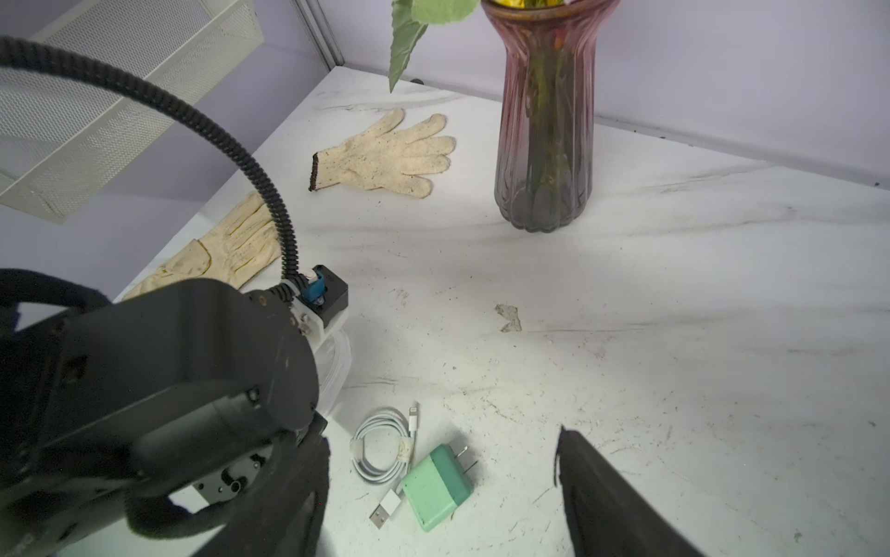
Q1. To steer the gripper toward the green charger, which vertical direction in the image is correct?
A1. down

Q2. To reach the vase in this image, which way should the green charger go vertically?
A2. up

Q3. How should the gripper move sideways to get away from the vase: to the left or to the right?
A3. left

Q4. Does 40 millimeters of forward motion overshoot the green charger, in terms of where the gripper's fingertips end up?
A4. no

